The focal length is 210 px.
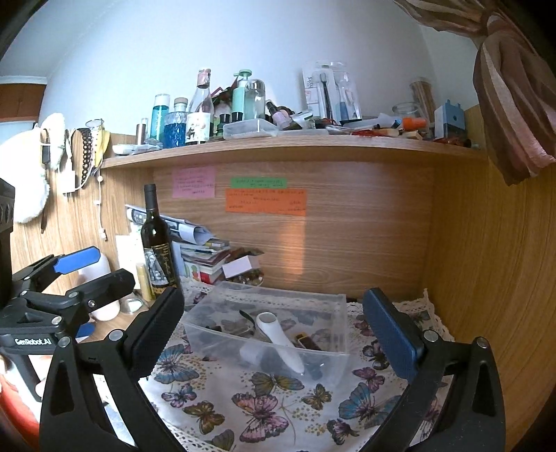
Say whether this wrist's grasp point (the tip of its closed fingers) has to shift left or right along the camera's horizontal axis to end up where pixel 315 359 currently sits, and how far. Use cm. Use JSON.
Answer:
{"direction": "right", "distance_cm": 5.5}

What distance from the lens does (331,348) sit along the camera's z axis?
1.072 ft

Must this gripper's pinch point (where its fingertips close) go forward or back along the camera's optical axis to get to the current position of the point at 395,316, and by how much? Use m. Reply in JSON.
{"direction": "back", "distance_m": 0.053}

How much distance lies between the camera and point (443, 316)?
29.0cm

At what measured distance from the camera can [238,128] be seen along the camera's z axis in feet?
0.86

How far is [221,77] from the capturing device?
0.48 m

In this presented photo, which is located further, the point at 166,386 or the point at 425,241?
the point at 425,241

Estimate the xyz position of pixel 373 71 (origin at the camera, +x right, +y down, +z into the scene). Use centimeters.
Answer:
(25.1, -39.4, 38.0)

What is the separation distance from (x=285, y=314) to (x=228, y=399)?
0.760 feet

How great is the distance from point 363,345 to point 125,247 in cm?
57.4

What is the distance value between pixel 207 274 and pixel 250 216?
17.6 centimetres

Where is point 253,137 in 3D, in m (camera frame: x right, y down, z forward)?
(-0.026, -0.126, 0.272)

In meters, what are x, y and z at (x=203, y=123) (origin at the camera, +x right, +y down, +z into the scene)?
(-0.119, -0.185, 0.325)

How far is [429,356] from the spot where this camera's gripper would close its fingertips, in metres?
0.10

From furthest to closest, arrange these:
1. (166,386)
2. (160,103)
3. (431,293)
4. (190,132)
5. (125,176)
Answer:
(125,176)
(160,103)
(431,293)
(190,132)
(166,386)

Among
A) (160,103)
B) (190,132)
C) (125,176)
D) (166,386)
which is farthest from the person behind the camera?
(125,176)

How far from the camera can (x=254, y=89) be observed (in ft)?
1.17

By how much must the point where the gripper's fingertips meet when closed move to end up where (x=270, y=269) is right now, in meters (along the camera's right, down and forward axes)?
(-0.006, 0.065, 0.419)

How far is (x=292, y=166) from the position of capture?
0.48 meters

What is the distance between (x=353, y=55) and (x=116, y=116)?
0.85 meters

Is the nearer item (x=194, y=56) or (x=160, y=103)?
(x=160, y=103)

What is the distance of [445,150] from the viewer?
20.9 centimetres

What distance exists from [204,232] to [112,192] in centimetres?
27.9

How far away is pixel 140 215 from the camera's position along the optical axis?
45.7 cm

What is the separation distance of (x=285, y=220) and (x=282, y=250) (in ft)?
0.25

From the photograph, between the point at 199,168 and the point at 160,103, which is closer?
the point at 160,103

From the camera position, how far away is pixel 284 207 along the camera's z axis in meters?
0.51
